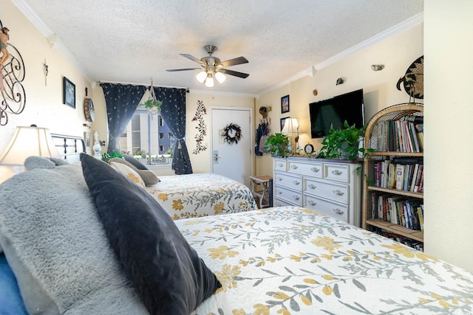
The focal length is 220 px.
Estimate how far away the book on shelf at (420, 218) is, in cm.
196.8
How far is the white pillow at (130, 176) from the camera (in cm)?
234.2
